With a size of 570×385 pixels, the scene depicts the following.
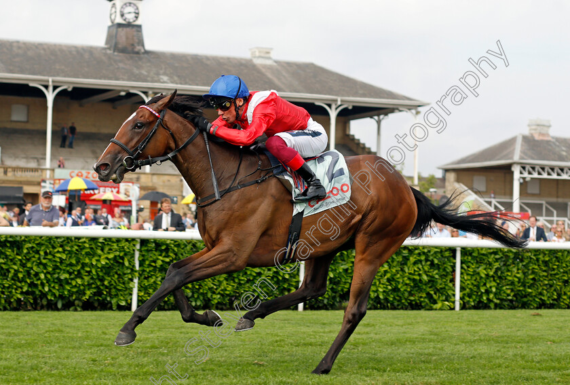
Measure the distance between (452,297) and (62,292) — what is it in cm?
479

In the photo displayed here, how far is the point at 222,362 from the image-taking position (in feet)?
15.8

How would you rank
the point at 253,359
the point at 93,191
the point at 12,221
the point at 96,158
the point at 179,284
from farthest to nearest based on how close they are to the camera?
the point at 96,158 → the point at 93,191 → the point at 12,221 → the point at 253,359 → the point at 179,284

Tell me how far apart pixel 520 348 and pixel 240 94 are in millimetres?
3156

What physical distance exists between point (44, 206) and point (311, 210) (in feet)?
19.9

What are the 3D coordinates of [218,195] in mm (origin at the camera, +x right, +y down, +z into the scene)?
(-426, 22, 4348)

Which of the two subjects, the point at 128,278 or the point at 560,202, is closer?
the point at 128,278

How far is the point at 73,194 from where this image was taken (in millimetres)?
17562

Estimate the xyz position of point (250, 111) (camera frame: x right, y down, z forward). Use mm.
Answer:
(-226, -538, 4457)

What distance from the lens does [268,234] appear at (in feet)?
14.8

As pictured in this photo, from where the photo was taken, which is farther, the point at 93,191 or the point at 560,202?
the point at 560,202

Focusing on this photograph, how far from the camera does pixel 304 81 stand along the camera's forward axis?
1051 inches

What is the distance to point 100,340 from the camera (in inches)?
218

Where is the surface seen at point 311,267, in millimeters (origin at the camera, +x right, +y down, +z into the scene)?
(199, 569, 5145)

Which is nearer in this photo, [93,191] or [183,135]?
[183,135]

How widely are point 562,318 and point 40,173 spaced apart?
17.5 m

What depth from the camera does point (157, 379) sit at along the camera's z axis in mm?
4184

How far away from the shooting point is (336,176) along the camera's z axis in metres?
4.76

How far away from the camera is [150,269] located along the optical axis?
7.69 m

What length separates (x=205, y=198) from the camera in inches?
173

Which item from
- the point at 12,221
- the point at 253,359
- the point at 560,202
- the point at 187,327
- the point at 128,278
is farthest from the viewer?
the point at 560,202

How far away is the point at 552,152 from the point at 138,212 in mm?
20126

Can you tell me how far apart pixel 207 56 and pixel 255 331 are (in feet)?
74.6
